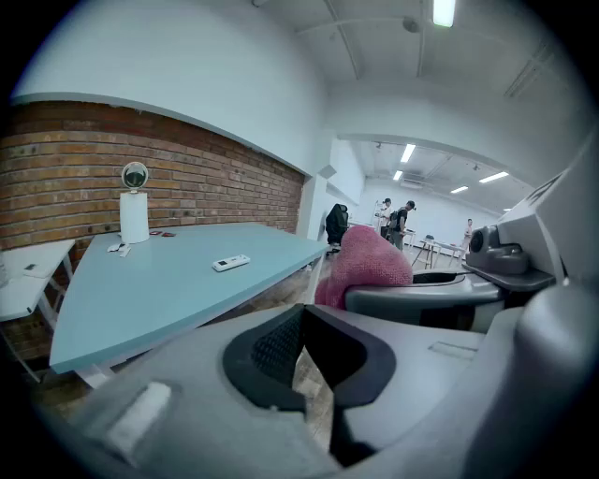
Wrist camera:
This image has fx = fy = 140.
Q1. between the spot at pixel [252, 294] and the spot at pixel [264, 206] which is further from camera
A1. the spot at pixel [264, 206]

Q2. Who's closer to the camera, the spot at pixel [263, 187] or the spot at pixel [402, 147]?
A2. the spot at pixel [263, 187]

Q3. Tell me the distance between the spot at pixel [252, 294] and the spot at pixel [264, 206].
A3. 118 centimetres

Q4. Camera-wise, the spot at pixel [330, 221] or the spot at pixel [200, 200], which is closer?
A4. the spot at pixel [200, 200]

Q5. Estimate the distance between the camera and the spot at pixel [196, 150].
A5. 72 centimetres

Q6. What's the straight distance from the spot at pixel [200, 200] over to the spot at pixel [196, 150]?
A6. 35 centimetres

